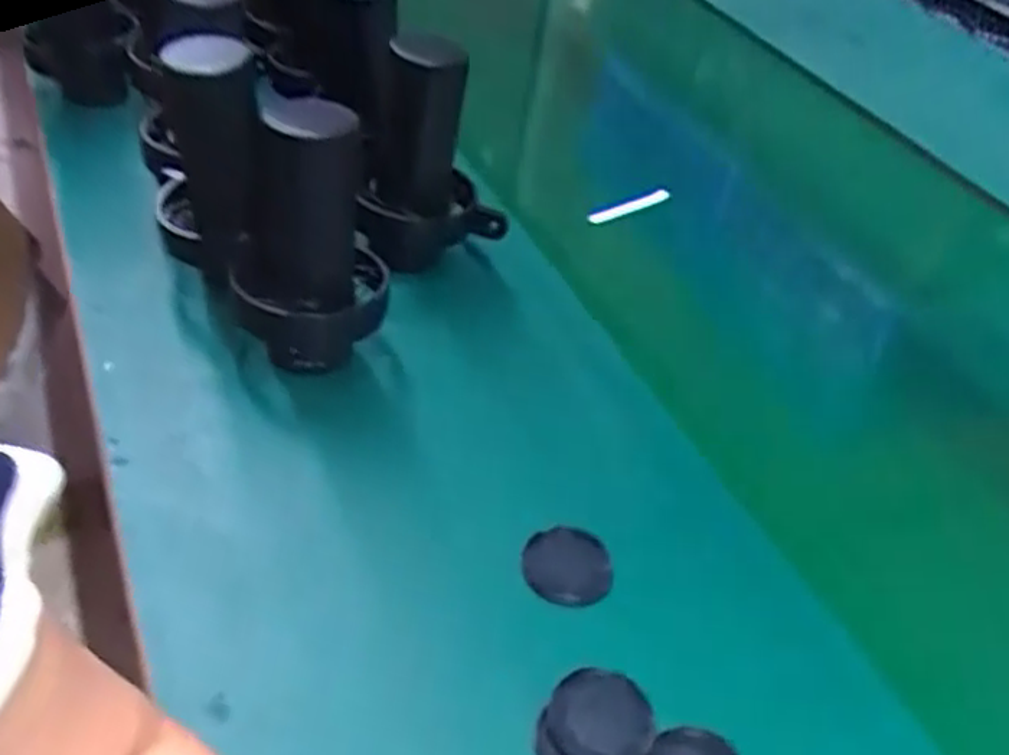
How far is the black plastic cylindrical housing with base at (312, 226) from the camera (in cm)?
57.1
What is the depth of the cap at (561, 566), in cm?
50.8
